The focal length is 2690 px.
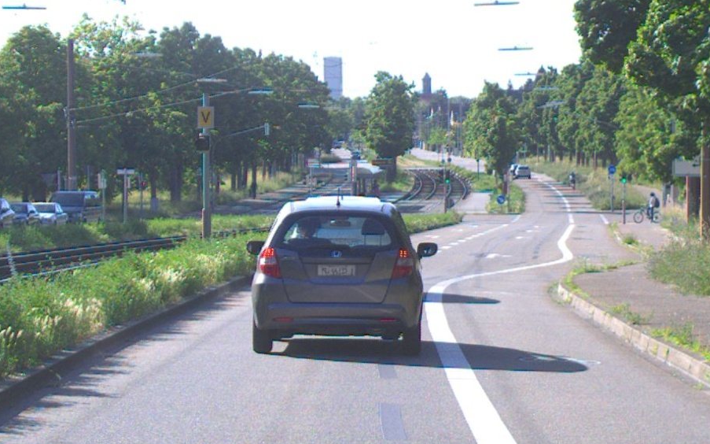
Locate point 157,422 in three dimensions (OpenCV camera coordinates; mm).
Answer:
(-1327, 1335, 18068)

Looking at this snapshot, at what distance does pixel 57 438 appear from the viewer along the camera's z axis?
1680cm

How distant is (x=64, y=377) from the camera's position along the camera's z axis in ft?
71.0

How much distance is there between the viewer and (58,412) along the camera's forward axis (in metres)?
18.9

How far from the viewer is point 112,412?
18.9 metres

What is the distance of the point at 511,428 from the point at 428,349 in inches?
311

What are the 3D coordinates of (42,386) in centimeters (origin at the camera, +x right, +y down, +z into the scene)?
(-236, 123, 2029)

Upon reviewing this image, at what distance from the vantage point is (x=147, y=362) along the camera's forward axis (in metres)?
24.5

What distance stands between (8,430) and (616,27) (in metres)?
35.9

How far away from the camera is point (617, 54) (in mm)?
52132

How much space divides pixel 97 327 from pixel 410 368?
3.34 metres

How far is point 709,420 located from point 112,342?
26.0 ft

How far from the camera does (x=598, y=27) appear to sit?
172 ft

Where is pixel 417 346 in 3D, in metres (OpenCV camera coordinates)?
(0.63, 1.25, 27.28)

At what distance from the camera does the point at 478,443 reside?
16.9 metres

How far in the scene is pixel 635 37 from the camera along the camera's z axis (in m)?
52.0
